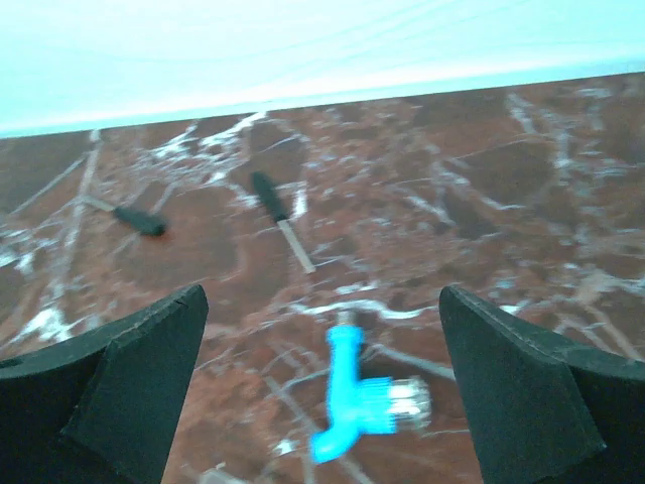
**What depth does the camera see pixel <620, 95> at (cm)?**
40.7 cm

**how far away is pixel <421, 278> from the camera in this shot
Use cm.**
34.4 cm

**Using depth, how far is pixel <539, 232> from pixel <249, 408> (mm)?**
288 mm

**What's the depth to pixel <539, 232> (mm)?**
345 mm

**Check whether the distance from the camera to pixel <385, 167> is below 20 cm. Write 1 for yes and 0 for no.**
0

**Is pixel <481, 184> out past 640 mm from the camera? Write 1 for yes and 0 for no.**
0

